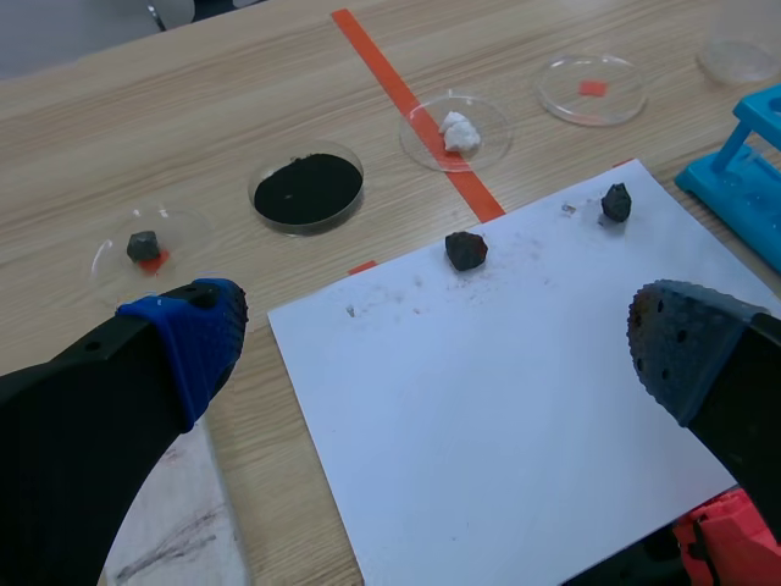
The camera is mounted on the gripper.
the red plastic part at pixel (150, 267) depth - 13.7 inches.
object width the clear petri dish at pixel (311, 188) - 3.7 inches.
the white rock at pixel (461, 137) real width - 1.1 inches.
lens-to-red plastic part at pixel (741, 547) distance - 8.1 inches.
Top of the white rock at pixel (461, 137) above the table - 0.7 inches.
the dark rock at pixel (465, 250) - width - 1.0 inches.
